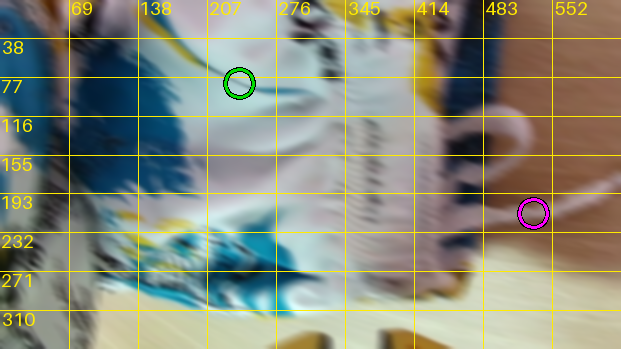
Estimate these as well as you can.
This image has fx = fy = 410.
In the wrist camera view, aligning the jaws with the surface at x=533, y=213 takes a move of 0.048 m right and 0.020 m up.
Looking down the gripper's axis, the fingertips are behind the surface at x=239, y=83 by 0.040 m.
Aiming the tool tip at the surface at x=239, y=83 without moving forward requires 0.031 m left and 0.052 m up.
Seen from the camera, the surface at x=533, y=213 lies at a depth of 0.105 m.
